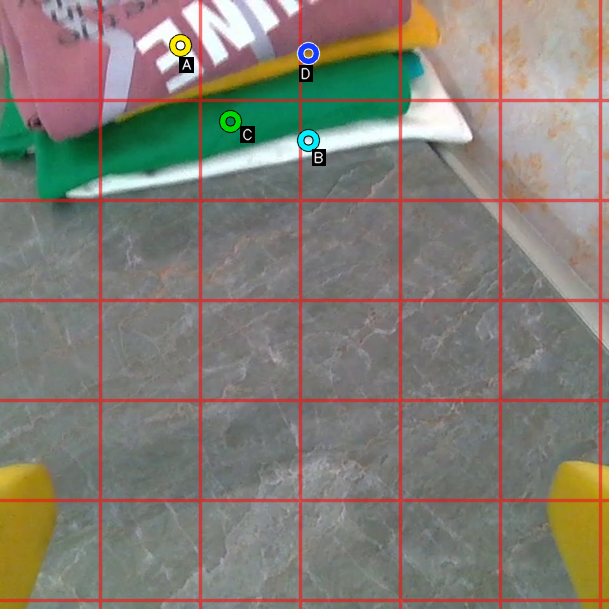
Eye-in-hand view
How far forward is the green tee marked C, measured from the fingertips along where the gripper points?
10.5 inches forward.
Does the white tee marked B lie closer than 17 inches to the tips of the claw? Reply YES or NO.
YES
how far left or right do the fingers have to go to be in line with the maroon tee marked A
Best guess: 2.6 inches to the left.
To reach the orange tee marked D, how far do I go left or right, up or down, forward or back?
0.2 inches to the right, 3.0 inches up and 11.4 inches forward.
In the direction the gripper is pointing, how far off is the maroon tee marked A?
9.2 inches or so.
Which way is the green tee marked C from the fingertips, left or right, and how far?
Just about 1.8 inches to the left.
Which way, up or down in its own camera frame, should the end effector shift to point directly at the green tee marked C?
Go up to aim at the green tee marked C.
